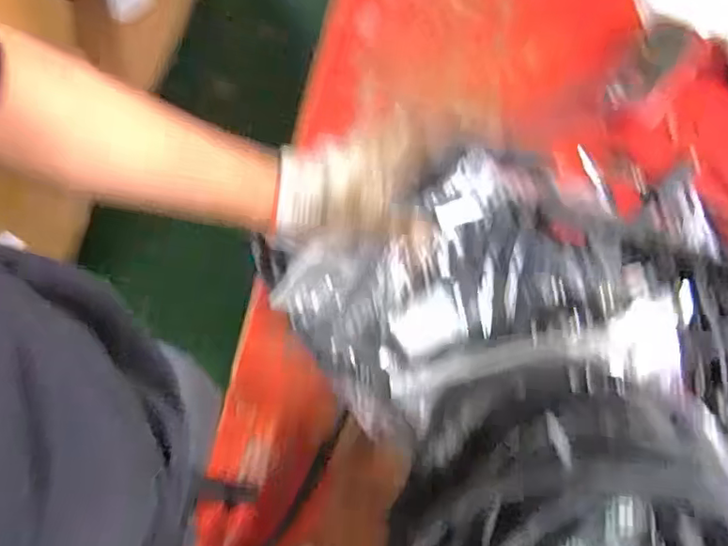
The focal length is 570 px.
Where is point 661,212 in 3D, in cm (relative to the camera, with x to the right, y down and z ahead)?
(36.2, -7.3, 69.9)

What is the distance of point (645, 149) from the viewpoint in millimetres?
880

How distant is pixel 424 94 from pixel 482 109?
9.8cm

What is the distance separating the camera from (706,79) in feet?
2.875

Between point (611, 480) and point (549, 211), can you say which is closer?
point (611, 480)

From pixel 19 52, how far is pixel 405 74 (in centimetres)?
65.8

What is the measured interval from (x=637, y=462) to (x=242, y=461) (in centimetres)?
42.6

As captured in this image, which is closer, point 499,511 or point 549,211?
point 499,511

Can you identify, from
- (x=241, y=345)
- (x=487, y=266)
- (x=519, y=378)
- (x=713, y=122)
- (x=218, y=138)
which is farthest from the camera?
(x=713, y=122)

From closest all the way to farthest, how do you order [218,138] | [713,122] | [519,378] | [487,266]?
[218,138], [519,378], [487,266], [713,122]

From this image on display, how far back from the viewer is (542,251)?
639 millimetres

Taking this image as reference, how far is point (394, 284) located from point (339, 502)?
0.246m

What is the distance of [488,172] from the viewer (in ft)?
2.102

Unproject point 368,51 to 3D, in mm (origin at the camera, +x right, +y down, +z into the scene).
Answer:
(8, -362, 938)

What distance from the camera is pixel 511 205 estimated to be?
65.7 cm

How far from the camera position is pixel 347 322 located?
620 mm

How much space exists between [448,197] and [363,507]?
34.9 cm

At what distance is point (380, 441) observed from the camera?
2.110 feet

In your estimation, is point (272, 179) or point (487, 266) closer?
point (272, 179)

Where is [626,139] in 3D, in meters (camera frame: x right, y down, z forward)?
(0.403, -0.205, 0.883)

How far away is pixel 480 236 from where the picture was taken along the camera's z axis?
0.644m

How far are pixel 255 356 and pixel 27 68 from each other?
437mm

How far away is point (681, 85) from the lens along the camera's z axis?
870mm
